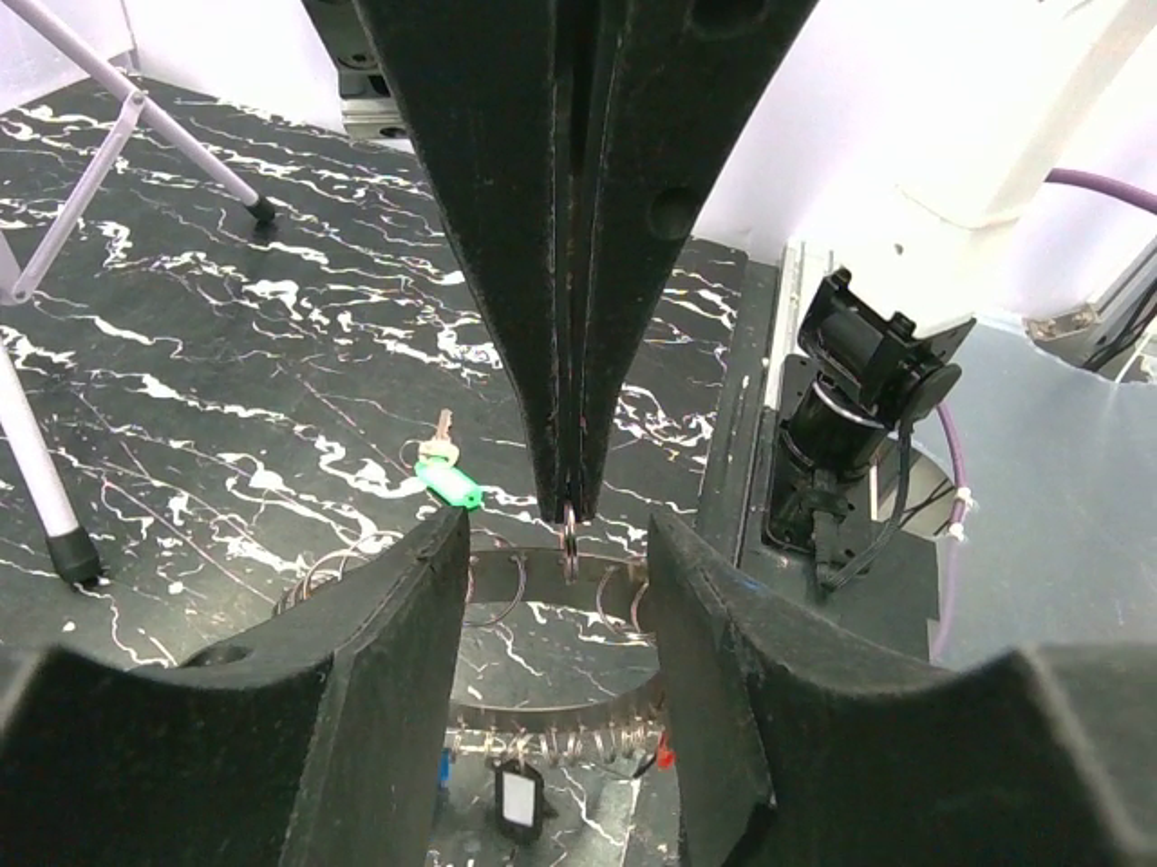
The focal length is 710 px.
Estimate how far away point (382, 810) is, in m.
0.075
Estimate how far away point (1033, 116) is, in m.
0.301
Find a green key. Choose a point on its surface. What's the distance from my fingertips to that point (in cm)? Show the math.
Where the fingertips would meet: pixel (556, 525), depth: about 14.9 cm
Green key: pixel (443, 479), depth: about 44.0 cm
Forward = object depth - fingertip depth = 44.0 - 14.9 = 29.1 cm
Right of the fingertips: about -7.3 cm
Down from the fingertips: about 0.7 cm
Straight-line distance = sqrt(forward^2 + right^2 + down^2) = sqrt(29.1^2 + (-7.3)^2 + 0.7^2) = 30.0 cm
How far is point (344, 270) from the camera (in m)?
0.572
